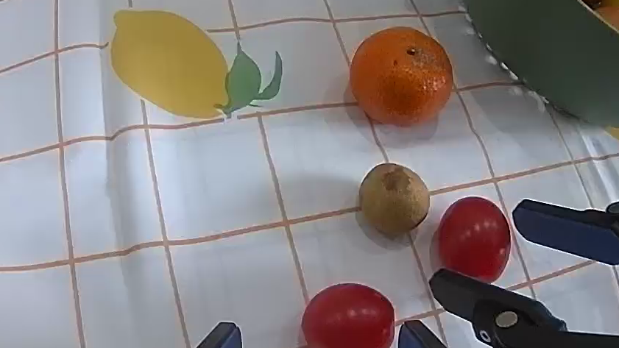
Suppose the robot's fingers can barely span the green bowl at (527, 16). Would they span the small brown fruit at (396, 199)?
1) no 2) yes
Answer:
2
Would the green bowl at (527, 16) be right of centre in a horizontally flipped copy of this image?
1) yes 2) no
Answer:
2
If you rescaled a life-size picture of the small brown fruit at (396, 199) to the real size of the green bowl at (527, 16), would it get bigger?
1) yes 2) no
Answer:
1
